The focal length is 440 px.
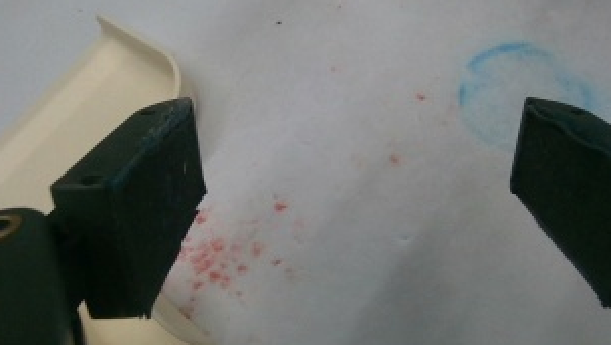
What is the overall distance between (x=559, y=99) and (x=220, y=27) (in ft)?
0.522

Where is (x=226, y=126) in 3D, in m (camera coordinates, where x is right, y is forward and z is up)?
(-0.033, 0.190, 0.020)

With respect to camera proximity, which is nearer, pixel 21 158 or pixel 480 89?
pixel 480 89

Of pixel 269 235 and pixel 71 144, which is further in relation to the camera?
pixel 71 144

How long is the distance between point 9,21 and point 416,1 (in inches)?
10.16

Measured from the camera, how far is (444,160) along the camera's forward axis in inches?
6.00

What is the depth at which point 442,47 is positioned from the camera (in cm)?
17.5

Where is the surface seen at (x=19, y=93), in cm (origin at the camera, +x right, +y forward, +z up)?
(-15.6, 24.5, 4.3)

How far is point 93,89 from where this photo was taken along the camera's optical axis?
8.82 inches

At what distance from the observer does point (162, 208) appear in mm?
90

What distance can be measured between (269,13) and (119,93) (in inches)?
3.27

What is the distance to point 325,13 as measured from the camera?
0.204 metres

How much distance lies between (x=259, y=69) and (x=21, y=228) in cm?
14.0

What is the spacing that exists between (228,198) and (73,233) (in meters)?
0.096

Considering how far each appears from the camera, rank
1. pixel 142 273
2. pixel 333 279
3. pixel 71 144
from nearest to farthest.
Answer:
pixel 142 273, pixel 333 279, pixel 71 144

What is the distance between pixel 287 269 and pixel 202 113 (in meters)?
0.084

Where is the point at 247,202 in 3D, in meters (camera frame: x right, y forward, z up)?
(-0.022, 0.169, -0.011)

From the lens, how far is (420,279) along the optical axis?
0.137 meters

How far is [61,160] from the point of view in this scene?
207 mm

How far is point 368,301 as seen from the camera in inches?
5.48

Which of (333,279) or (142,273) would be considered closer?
(142,273)

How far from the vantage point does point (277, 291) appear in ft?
0.491

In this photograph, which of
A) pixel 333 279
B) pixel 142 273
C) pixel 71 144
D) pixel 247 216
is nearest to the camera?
pixel 142 273
